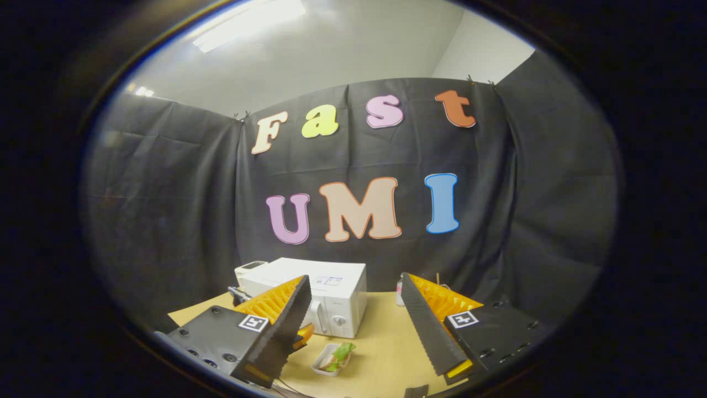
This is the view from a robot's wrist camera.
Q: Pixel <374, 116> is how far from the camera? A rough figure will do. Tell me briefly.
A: Roughly 829mm.
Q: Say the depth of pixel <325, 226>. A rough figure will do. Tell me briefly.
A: Around 864mm.
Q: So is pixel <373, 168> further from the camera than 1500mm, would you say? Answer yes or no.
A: no
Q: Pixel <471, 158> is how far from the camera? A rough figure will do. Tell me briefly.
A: Around 713mm.
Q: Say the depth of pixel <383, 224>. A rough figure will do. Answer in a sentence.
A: Pixel <383, 224> sits about 799mm away.
